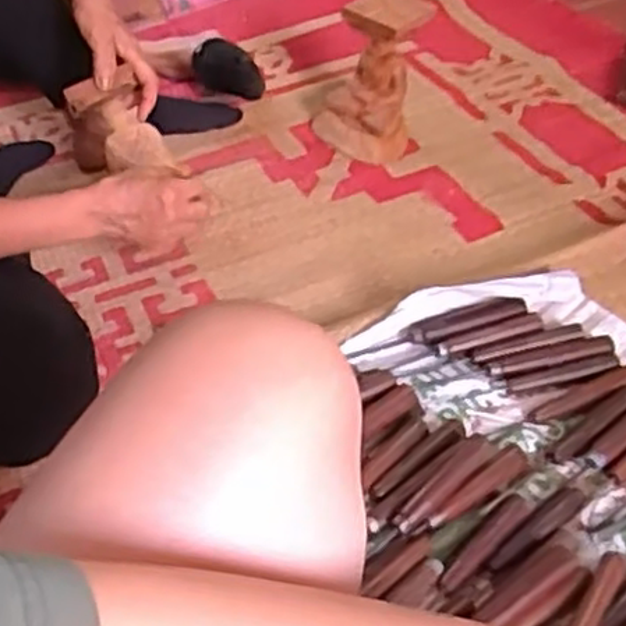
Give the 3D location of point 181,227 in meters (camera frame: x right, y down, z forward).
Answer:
(-0.133, -0.086, 0.888)

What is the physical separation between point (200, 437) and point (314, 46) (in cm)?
102.0

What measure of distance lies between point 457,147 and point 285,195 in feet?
0.765

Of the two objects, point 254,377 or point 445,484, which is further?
point 445,484

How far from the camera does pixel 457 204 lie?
1.065 m

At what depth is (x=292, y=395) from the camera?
379 mm

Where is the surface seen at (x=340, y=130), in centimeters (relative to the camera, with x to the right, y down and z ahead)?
(3.2, -23.2, 113.6)

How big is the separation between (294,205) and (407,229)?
13.4 cm

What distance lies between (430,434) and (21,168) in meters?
0.607

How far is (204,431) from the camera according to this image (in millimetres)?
367

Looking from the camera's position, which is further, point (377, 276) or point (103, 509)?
point (377, 276)

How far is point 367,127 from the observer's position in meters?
1.112

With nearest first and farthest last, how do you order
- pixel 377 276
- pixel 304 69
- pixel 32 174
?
pixel 377 276 → pixel 32 174 → pixel 304 69

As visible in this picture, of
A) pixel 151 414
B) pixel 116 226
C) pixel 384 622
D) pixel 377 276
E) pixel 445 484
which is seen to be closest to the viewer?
pixel 384 622

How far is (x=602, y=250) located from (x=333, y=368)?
25.98 inches

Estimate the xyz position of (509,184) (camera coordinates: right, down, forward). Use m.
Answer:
(0.224, -0.152, 1.087)

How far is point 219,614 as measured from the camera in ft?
1.011

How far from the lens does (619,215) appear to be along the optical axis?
1.050m

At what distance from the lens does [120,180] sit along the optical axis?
855 millimetres

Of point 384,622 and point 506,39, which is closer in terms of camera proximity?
point 384,622

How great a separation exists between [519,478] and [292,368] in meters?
0.456

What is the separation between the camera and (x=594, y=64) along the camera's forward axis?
4.198ft

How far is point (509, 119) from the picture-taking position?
1.180m
